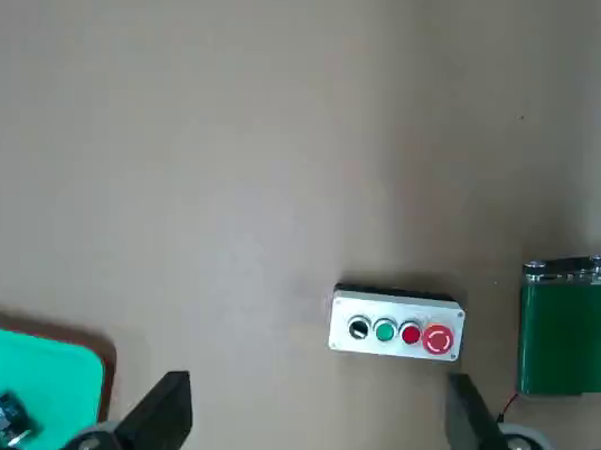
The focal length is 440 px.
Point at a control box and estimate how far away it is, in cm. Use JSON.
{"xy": [373, 321], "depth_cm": 55.4}
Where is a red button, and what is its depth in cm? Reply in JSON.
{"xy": [438, 338], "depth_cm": 54.1}
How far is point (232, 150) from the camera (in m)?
0.583
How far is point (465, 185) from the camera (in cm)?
59.5
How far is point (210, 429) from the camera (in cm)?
65.0
